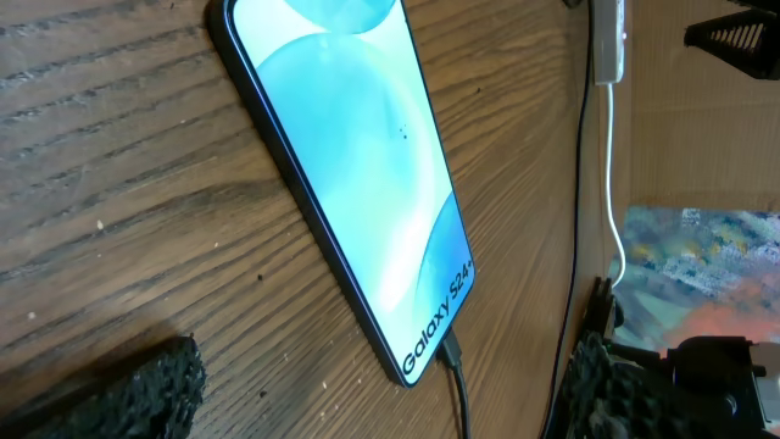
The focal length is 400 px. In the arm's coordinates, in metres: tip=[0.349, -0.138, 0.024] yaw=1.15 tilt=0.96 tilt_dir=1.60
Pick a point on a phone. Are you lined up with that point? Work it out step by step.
Phone: pixel (321, 60)
Where the gripper would land, going straight down: (282, 324)
Error right in the image ≈ 0.008 m
Error up in the image ≈ 0.078 m
Image right, in the arm's axes = (cos(yaw), sin(yaw)) = (cos(1.15), sin(1.15)) = (0.408, 0.913)
Image up, in the arm's axes = (-sin(yaw), cos(yaw)) = (-0.913, 0.408)
Move = error right * image right + error up * image up = 0.008 * (0.408, 0.913) + 0.078 * (-0.913, 0.408) = (-0.068, 0.039) m
New position = tip + move = (0.349, -0.138) + (-0.068, 0.039) = (0.281, -0.099) m
Distance to move = sqrt((-0.068)^2 + 0.039^2) = 0.078 m
Lined up (within 0.02 m)? 0.078 >= 0.02, so no
